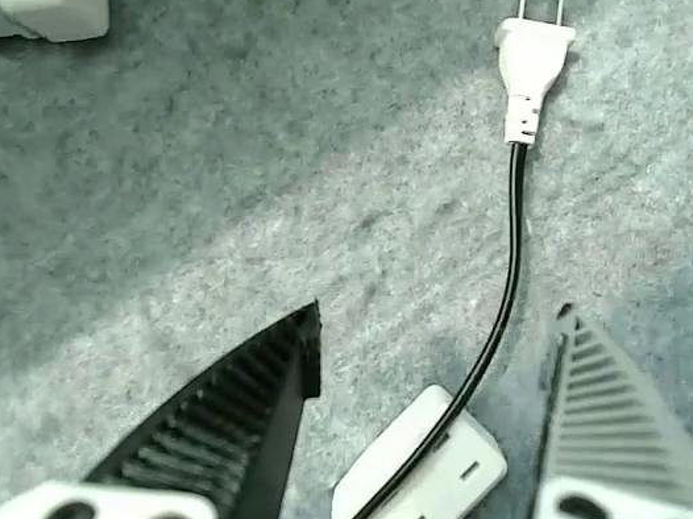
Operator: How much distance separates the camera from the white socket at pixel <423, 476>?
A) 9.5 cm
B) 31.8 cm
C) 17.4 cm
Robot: C
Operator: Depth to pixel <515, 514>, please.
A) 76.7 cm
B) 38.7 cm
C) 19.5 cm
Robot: C
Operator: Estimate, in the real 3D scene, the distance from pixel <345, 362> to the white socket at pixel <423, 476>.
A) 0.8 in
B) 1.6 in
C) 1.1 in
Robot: B
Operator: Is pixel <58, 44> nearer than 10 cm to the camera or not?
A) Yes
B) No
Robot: B
